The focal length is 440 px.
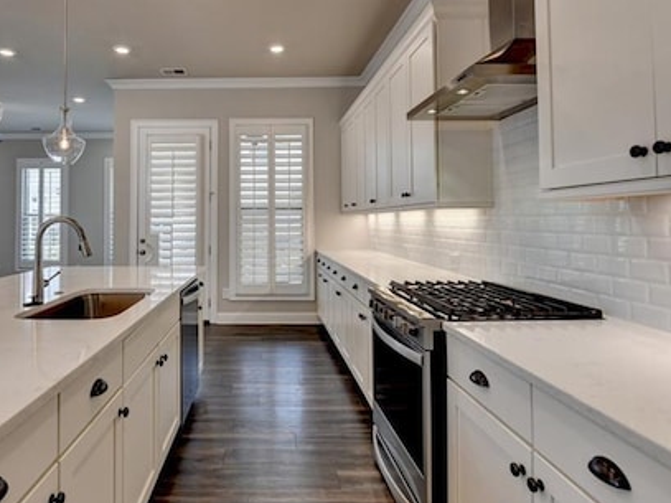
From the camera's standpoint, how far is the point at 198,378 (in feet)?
9.97

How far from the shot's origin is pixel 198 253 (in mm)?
5131

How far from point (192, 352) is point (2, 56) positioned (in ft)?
12.7

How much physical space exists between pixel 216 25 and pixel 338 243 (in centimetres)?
275

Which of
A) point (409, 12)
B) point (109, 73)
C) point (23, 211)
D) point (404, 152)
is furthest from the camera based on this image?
point (23, 211)

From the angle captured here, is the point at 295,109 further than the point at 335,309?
Yes

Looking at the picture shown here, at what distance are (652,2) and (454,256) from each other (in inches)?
79.6

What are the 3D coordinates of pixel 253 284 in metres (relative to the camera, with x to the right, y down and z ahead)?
(-1.01, 0.39, 5.21)

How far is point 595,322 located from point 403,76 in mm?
1819

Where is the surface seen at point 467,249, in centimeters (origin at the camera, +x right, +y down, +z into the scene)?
(79, -2, 290)

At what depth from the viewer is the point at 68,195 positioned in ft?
25.4

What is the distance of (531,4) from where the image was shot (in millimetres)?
1850

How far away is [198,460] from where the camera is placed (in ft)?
7.76

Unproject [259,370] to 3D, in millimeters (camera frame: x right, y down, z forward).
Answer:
(-662, 988, 3738)

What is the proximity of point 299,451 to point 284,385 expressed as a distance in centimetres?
94

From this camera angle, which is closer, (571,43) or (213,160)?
(571,43)

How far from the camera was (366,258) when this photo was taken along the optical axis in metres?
4.17

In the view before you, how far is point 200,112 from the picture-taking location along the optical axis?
16.5 feet

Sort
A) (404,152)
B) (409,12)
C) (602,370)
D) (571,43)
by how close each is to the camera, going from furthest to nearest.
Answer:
(409,12) > (404,152) > (571,43) > (602,370)

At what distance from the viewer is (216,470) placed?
2291mm

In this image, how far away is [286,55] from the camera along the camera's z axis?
434 centimetres

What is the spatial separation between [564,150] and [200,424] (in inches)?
96.1

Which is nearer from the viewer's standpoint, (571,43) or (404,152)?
(571,43)
